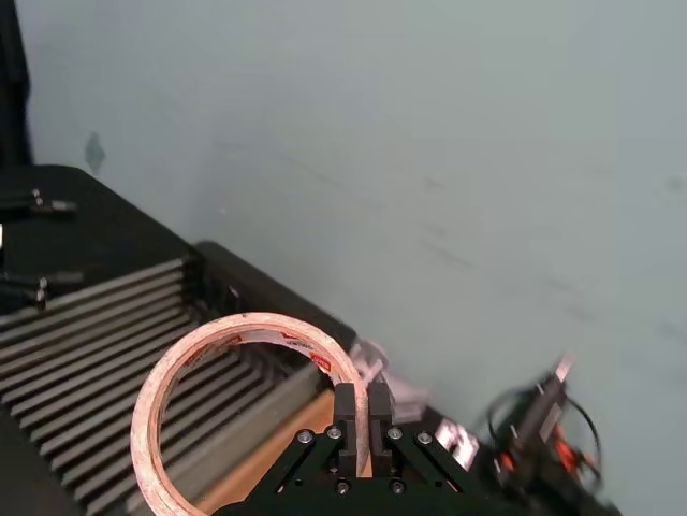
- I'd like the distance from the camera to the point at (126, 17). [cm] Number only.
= 62
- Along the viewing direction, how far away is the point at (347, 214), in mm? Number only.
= 469
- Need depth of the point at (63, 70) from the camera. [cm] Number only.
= 76
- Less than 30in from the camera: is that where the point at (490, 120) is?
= yes
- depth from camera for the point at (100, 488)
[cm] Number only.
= 30
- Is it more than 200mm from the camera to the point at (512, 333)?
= yes
